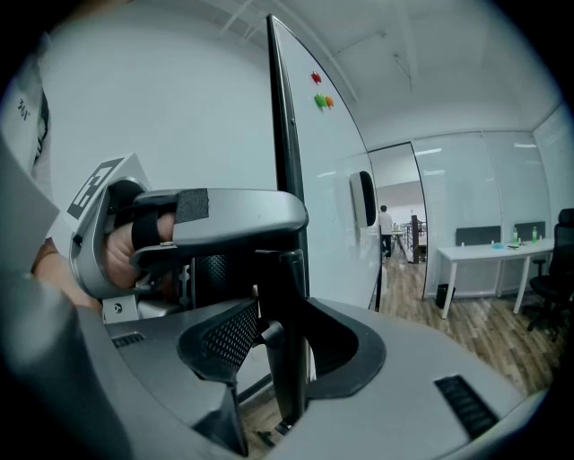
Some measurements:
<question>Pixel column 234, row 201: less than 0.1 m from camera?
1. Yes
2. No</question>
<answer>1</answer>
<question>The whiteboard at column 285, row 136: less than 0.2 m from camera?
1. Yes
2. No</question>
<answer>1</answer>
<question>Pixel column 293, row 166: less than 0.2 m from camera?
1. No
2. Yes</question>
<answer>2</answer>
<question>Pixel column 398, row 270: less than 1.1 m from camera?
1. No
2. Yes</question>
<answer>1</answer>
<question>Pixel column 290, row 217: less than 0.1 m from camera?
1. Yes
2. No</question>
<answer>1</answer>
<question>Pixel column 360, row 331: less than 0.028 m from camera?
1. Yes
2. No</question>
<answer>2</answer>
